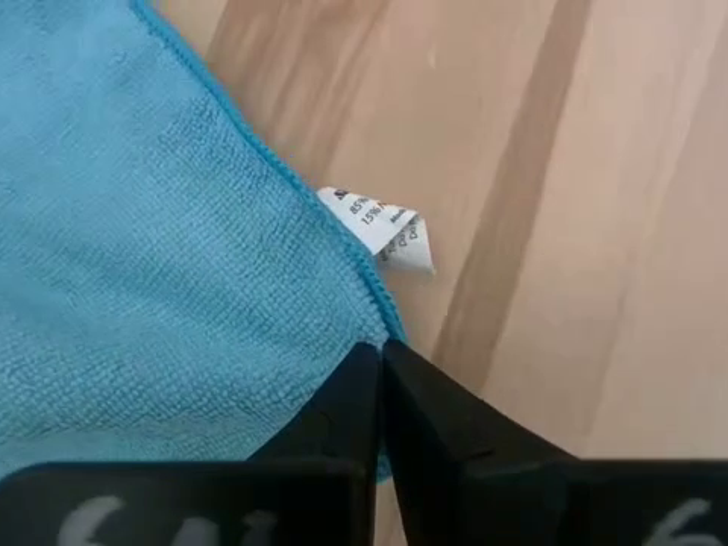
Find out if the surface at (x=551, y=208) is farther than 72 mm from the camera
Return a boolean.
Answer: true
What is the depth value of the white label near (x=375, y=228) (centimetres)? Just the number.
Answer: 11.9
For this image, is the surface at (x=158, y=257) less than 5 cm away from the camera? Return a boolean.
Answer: false
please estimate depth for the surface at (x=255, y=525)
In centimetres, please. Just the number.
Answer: 3.5
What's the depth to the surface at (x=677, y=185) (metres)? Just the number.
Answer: 0.143
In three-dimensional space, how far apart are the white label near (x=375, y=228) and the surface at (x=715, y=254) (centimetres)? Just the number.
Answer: 9.6
